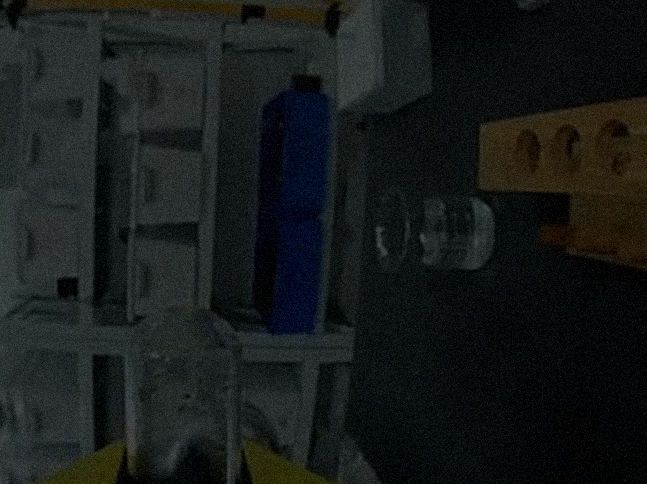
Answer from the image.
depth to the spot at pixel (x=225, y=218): 2.3 meters
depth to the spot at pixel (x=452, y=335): 0.5 meters
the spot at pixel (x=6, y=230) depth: 2.1 meters
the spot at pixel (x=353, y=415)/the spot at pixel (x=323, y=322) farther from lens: the spot at pixel (x=323, y=322)
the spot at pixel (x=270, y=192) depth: 2.2 meters
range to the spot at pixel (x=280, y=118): 2.1 meters
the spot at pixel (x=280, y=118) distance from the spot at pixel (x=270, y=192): 0.3 meters
